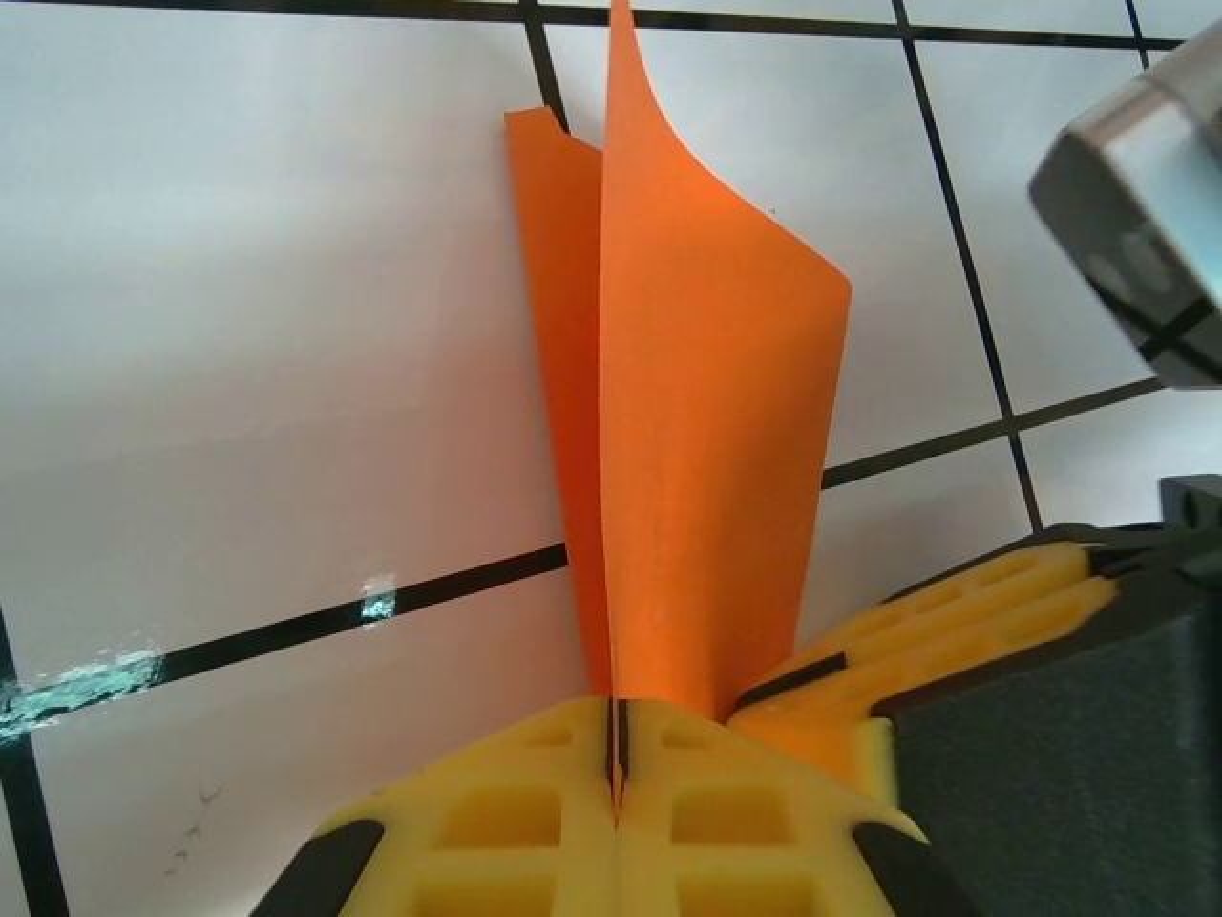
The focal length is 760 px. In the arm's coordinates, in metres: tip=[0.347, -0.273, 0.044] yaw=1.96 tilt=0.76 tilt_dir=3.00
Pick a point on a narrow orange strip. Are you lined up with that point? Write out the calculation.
Narrow orange strip: at (722, 314)
Where the gripper would land if it went straight down: (525, 702)
Offset right in the image ≈ 0.036 m
Offset up in the image ≈ 0.071 m
Image right, in the arm's axes = (cos(yaw), sin(yaw)) = (cos(1.96), sin(1.96)) = (-0.379, 0.925)
Image up, in the arm's axes = (-sin(yaw), cos(yaw)) = (-0.925, -0.379)
Move = offset right * image right + offset up * image up = 0.036 * (-0.379, 0.925) + 0.071 * (-0.925, -0.379) = (-0.079, 0.006) m
Target = tip + move = (0.347, -0.273) + (-0.079, 0.006) = (0.268, -0.267) m
Length of the move = sqrt((-0.079)^2 + 0.006^2) = 0.079 m
Lined up (within 0.02 m)? 0.079 >= 0.02, so no
